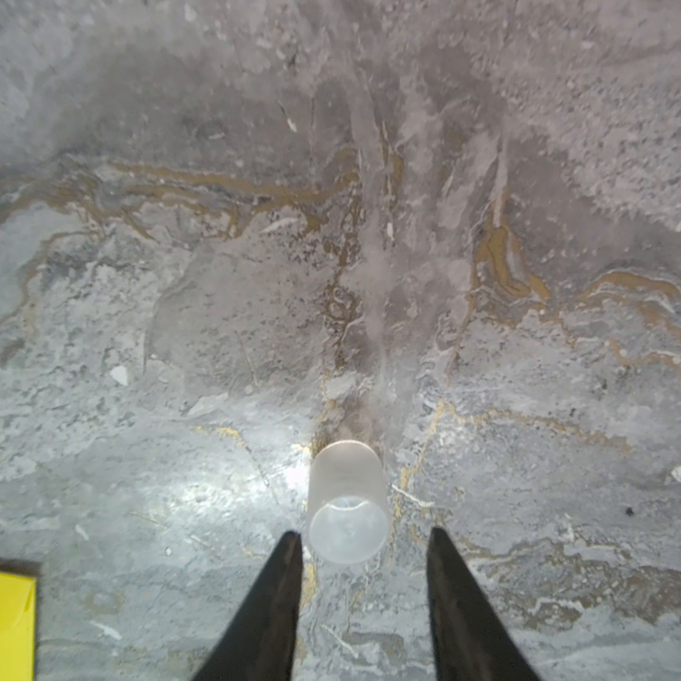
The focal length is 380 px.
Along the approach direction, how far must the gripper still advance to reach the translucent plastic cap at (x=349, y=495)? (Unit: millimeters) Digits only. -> 16
